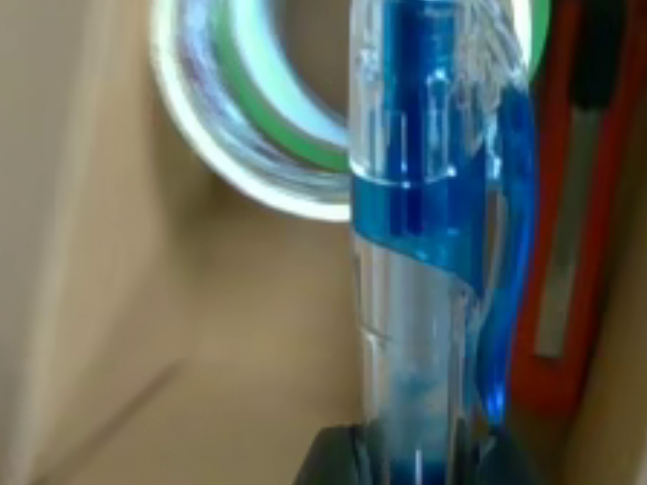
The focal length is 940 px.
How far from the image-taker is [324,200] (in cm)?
22.5

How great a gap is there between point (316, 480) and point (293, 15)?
0.738ft

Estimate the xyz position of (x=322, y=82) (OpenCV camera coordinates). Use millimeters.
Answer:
(0, -50, 290)

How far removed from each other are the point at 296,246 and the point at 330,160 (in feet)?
0.218

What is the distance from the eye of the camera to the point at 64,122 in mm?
237

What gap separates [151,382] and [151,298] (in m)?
0.030

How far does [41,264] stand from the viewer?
248mm

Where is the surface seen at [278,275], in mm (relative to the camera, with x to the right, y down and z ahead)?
(-14, 10, 310)

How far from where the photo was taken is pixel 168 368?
317 mm

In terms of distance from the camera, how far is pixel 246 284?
313mm

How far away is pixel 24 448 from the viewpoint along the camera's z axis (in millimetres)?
262

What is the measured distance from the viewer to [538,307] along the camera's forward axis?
0.287 meters

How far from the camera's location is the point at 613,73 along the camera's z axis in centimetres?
26.6

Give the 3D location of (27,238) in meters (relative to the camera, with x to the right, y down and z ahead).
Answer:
(-0.074, -0.002, 0.248)

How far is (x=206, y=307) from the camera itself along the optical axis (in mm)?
318

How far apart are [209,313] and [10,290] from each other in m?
0.078
